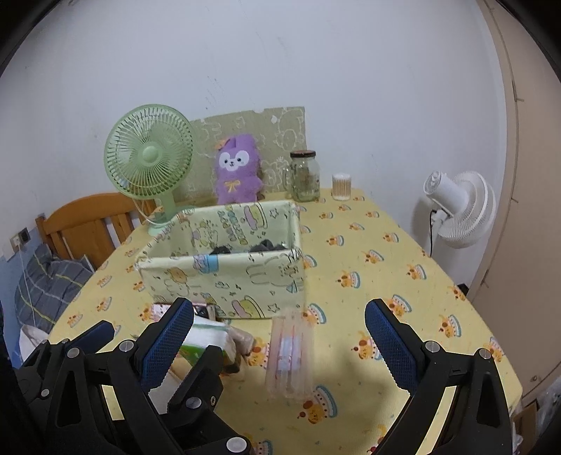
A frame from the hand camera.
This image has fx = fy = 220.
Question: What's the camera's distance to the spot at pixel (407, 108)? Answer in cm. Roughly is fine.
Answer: 56

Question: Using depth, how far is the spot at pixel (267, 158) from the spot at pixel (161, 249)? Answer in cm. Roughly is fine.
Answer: 49

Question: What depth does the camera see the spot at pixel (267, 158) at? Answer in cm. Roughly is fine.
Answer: 65

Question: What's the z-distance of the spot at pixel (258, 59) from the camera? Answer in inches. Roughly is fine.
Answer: 19

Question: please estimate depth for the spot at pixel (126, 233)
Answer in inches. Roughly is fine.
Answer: 29

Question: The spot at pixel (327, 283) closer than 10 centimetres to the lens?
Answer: No.

